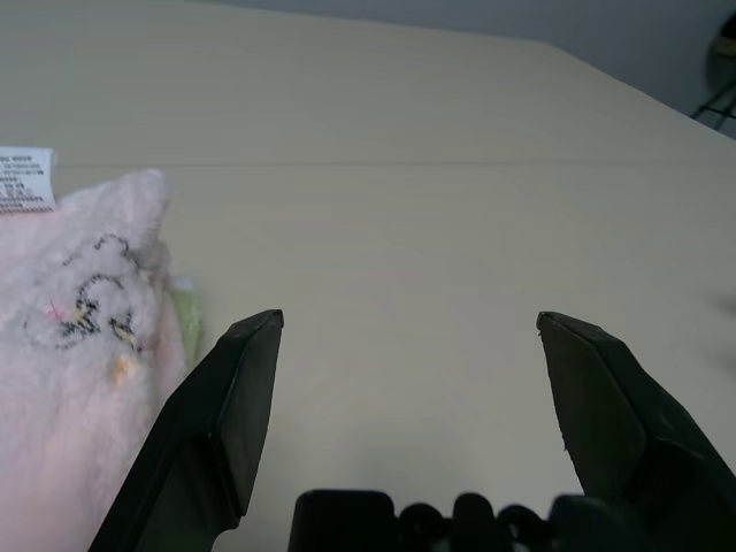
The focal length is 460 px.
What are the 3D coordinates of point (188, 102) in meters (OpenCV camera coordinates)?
(-0.182, -0.181, 0.458)

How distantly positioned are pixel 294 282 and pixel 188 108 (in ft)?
0.858

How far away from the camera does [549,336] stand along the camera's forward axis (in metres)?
0.116

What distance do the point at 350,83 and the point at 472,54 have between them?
32.1cm

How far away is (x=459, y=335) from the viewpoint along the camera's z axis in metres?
0.293

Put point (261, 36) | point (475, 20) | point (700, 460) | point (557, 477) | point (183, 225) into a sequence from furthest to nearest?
point (475, 20), point (261, 36), point (183, 225), point (557, 477), point (700, 460)

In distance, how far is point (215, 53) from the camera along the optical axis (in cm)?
57.1

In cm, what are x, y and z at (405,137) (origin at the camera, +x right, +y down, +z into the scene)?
(3.9, -15.4, 48.7)

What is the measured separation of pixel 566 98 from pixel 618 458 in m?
0.732

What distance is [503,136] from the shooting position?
1.762ft

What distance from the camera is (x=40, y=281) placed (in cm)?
14.4

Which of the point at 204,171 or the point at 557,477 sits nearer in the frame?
the point at 557,477

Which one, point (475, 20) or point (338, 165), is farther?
point (475, 20)

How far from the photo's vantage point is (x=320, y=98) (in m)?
0.524

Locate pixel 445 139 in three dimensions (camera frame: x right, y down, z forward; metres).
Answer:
(0.085, -0.157, 0.503)

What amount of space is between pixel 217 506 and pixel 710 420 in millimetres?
304

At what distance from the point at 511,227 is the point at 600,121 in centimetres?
36.5

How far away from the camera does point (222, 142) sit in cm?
41.4

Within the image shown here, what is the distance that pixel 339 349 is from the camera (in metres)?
0.268

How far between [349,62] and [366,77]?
0.052 m

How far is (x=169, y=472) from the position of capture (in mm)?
68

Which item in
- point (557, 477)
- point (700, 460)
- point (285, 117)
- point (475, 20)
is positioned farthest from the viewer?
point (475, 20)

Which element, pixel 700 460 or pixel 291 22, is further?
pixel 291 22
